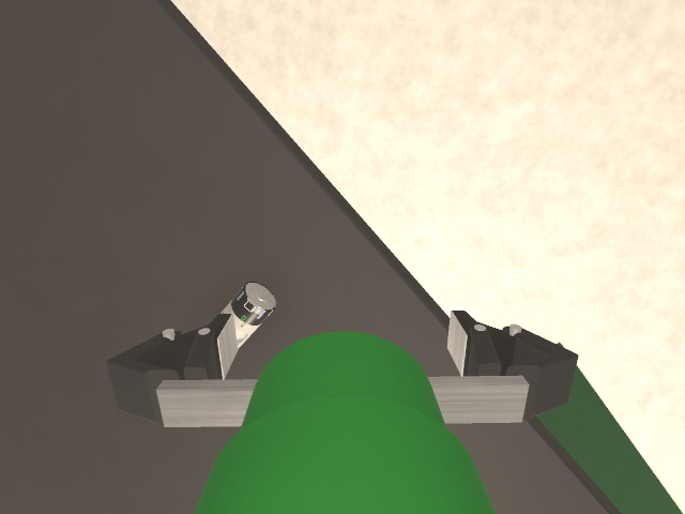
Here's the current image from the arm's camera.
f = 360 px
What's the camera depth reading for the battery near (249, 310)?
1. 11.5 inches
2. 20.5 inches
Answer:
1. 11.5 inches
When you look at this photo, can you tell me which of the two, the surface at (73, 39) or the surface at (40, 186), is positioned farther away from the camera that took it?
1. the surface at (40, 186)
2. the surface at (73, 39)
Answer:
1. the surface at (40, 186)
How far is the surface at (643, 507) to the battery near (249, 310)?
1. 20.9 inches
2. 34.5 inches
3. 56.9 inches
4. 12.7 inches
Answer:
2. 34.5 inches
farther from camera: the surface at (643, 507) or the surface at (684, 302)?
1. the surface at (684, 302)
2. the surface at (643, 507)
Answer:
1. the surface at (684, 302)
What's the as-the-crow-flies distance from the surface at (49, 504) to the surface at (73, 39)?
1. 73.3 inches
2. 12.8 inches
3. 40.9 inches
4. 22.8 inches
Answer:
4. 22.8 inches
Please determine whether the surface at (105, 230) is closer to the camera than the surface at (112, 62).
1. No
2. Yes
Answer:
1. No
